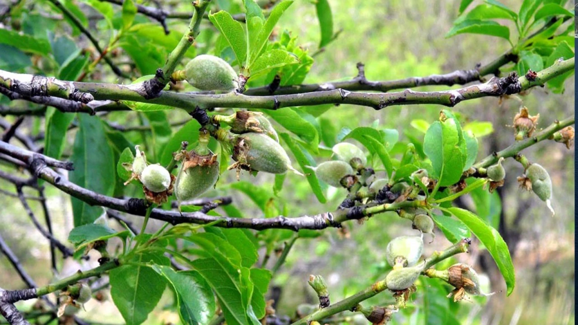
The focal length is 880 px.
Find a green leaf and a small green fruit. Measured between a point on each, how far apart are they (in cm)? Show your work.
Green leaf: at (91, 166), depth ≈ 37.9 cm
Small green fruit: at (260, 154), depth ≈ 26.7 cm
Gap across the image ≈ 7.6 cm
Depth gap = 37.9 - 26.7 = 11.2 cm
Distance = sqrt(gap across the image^2 + depth gap^2) = sqrt(7.6^2 + 11.2^2) = 13.5 cm
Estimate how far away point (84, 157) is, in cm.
38.0
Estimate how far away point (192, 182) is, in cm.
27.1
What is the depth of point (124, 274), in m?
0.32
